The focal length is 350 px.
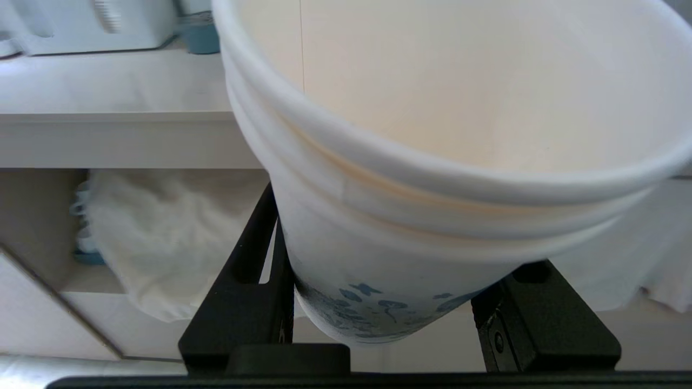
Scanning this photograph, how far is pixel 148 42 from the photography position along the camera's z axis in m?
0.679

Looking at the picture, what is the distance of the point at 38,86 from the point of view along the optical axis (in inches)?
22.96

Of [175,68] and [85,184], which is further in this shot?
[85,184]

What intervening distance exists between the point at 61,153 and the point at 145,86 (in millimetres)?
169

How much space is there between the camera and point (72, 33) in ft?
2.203

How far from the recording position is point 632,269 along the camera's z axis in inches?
27.77

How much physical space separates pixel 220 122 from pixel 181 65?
0.215 metres

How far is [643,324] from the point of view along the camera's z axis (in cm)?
74.3

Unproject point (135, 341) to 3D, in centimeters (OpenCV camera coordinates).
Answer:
(-61.5, 42.5, 101.8)

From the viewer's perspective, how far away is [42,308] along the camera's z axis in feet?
2.953

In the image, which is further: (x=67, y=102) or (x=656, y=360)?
(x=656, y=360)

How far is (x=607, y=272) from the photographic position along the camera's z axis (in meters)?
0.710

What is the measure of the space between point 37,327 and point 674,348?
161.0 centimetres

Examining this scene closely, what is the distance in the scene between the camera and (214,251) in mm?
820

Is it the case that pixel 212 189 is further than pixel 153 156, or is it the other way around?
pixel 212 189

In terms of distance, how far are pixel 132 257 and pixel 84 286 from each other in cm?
16.4

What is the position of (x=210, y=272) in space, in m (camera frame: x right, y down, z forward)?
(-0.330, 0.186, 0.849)

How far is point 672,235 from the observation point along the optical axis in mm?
662

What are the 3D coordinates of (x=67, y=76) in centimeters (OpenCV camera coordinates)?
(-48.6, -20.5, 61.1)

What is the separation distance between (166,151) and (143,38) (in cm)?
29.7

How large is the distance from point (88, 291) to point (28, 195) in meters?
0.259
